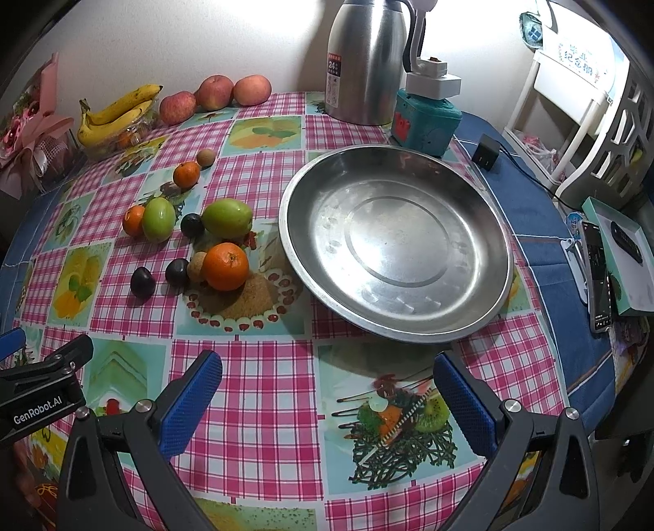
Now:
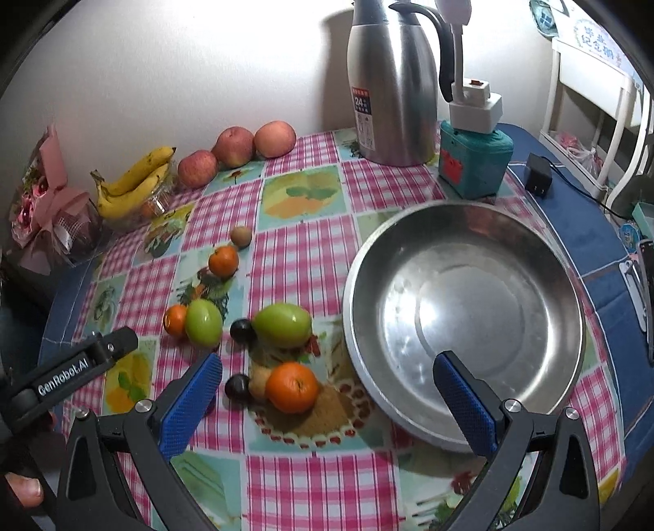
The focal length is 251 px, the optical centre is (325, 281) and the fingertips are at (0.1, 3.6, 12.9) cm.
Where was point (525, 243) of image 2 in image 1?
[459, 190]
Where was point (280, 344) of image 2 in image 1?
[222, 234]
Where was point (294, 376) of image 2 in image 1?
[229, 251]
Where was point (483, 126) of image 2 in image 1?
[433, 93]
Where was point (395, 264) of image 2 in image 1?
[333, 186]
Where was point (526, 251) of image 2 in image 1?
[459, 197]
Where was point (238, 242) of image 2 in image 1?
[202, 161]
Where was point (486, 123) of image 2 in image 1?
[436, 91]
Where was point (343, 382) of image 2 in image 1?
[272, 272]
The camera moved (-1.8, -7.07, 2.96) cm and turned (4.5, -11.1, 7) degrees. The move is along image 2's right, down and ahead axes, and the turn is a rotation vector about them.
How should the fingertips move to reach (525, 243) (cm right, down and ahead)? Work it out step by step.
Same point in image 1: (459, 190)
Lens distortion: too large to triangulate
Depth by eye ≈ 20.0 cm
Right of the camera ≈ 21.0 cm
Down from the camera ≈ -4.0 cm
From the fingertips = (right, down, depth) − fingertips = (21.0, -4.0, 20.0) − (0.1, 3.6, 12.9) = (20.9, -7.6, 7.1) cm
If I closed now, would that point be between the fingertips? no
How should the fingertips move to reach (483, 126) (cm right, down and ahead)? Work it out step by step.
Same point in image 1: (433, 93)
Lens distortion: too large to triangulate
Depth by eye ≈ 18.7 cm
Right of the camera ≈ 16.5 cm
Down from the camera ≈ -16.2 cm
From the fingertips = (right, down, depth) − fingertips = (16.5, -16.2, 18.7) − (0.1, 3.6, 12.9) = (16.4, -19.8, 5.8) cm
If I closed now, would that point be between the fingertips? no
